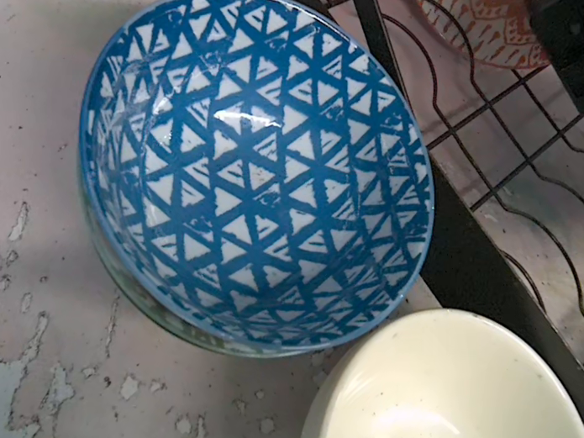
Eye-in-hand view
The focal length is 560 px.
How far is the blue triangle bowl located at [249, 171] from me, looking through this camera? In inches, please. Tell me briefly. Roughly 9.0 in.
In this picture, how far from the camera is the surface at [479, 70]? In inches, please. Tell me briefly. Roughly 13.7 in.
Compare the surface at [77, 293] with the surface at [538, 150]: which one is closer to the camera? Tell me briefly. That would be the surface at [77, 293].
